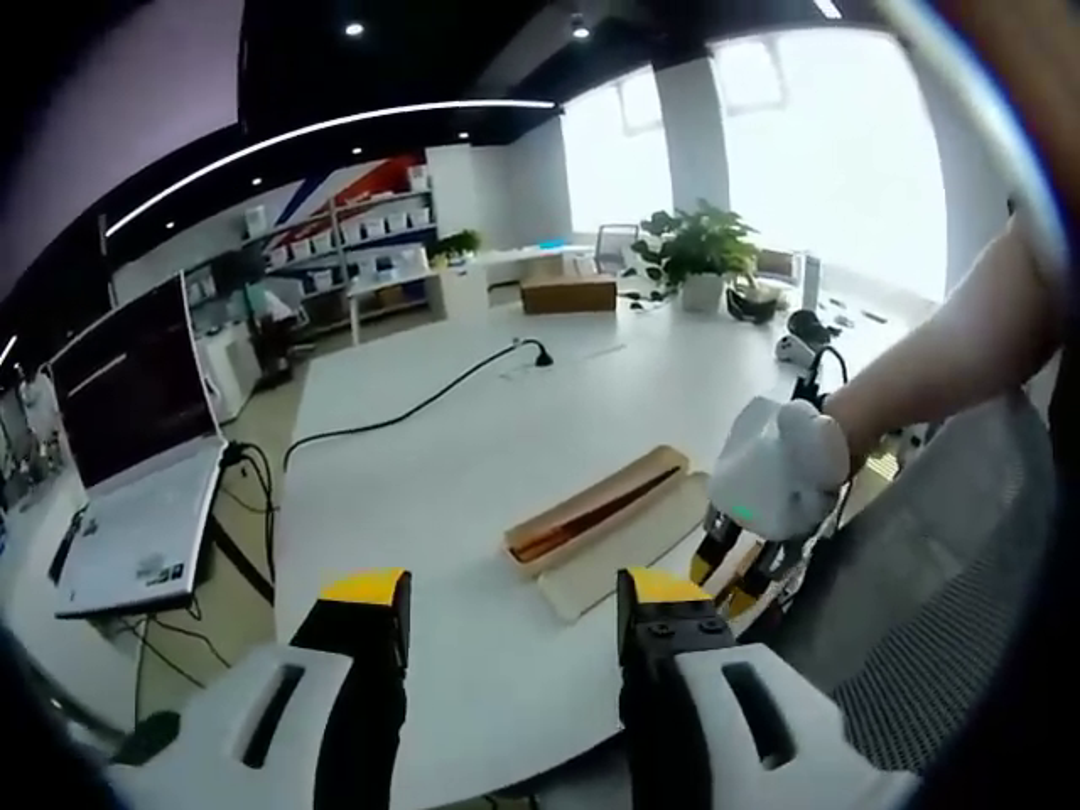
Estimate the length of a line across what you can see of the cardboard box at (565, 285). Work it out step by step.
True size ≈ 29.6 cm
Endpoints: (520, 285), (615, 285)
Size in the image = 615 − 520 = 95 px
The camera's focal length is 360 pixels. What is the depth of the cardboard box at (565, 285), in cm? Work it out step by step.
Distance = focal length × true size / size in the image = 360 × 29.6 / 95 = 112.2 cm
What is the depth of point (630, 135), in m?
2.79
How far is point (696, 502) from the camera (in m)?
0.36
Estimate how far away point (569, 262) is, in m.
3.03
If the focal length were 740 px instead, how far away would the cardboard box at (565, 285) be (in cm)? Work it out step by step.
Distance = focal length × true size / size in the image = 740 × 29.6 / 95 = 230.6 cm
